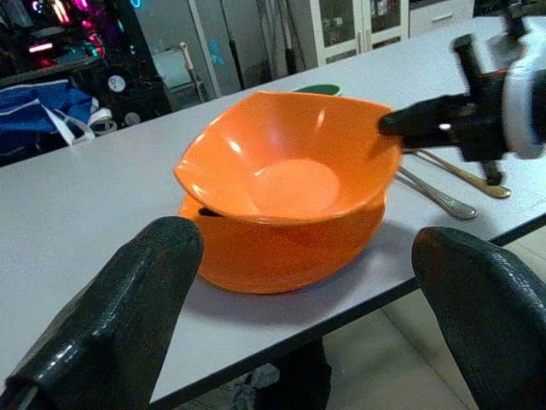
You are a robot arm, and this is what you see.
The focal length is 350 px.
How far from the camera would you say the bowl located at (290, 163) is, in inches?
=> 14.0 inches
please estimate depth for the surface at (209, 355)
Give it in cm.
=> 24.6 centimeters
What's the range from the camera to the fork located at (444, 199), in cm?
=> 32.9 centimeters
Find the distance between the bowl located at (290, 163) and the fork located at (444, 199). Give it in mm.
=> 152 millimeters
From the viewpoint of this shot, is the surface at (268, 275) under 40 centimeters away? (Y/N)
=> Y
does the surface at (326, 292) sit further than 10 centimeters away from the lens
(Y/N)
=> Y
